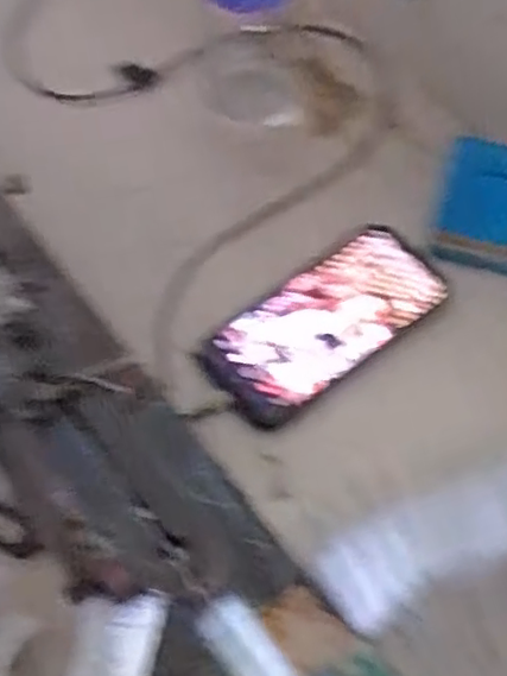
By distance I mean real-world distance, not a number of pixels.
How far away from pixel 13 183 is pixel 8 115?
0.201ft

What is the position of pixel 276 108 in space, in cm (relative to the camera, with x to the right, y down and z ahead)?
(1.8, -16.9, 58.0)

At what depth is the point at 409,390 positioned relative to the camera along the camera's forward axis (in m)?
0.46

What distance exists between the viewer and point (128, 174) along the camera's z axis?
572 mm

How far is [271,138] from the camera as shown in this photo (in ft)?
1.88

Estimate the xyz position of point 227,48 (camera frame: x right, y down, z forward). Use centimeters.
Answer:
(-2.0, -22.5, 62.1)

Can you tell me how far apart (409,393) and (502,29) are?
264 millimetres

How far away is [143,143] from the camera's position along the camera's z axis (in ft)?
1.92

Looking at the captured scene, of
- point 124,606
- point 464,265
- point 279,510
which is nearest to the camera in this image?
point 124,606

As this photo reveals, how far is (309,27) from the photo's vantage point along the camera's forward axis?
62.1cm

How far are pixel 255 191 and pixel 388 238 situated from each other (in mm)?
107

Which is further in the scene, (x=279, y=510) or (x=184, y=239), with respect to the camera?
(x=184, y=239)

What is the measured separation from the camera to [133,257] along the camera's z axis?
0.54 m

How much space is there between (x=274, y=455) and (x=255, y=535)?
76mm

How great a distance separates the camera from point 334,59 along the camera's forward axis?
61.7 cm

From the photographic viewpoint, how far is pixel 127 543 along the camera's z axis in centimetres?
27.1

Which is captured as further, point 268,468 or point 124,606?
point 268,468

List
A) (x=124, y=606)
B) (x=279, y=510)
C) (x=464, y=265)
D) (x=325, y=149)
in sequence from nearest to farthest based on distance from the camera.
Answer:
(x=124, y=606) < (x=279, y=510) < (x=464, y=265) < (x=325, y=149)

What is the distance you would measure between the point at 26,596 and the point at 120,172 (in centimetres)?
32.2

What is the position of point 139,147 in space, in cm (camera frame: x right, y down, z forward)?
(-8.6, -14.0, 58.3)

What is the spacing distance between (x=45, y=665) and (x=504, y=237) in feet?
1.33

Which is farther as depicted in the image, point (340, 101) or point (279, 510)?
point (340, 101)

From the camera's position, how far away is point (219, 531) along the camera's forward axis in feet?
1.24
